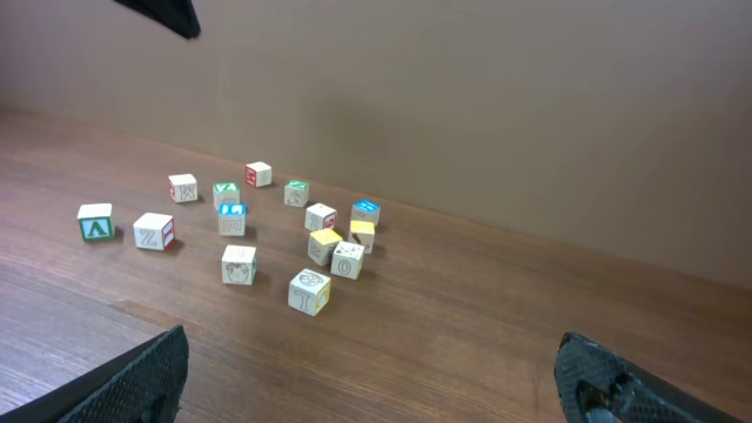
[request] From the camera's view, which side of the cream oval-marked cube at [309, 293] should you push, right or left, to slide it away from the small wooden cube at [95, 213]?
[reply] left
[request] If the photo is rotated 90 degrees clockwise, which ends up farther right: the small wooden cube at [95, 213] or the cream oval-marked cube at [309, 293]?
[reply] the small wooden cube
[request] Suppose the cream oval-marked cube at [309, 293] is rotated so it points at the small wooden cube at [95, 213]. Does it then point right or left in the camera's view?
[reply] left
